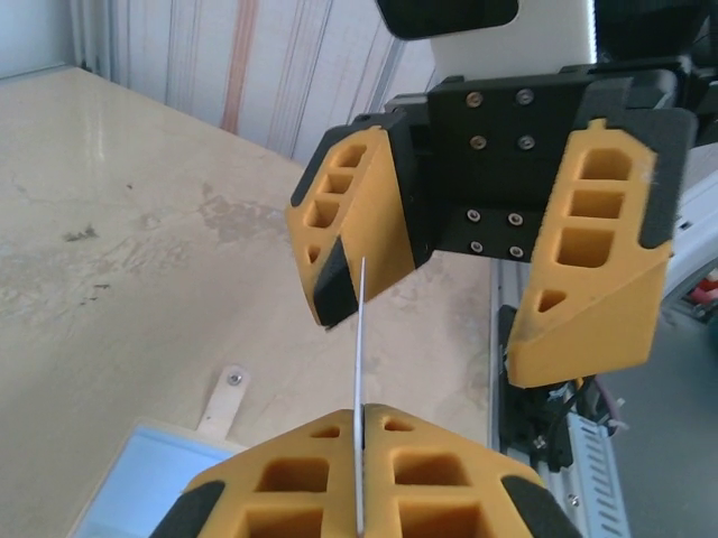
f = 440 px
**what is distance of pixel 254,395 to the camera
[millimetres]**
Around 356 mm

**Which is farther from the spot the photo was taken from, pixel 579,319 or pixel 259,119?**
Pixel 259,119

**Who's closer to the camera, pixel 293,133 or pixel 460,145?**
Pixel 460,145

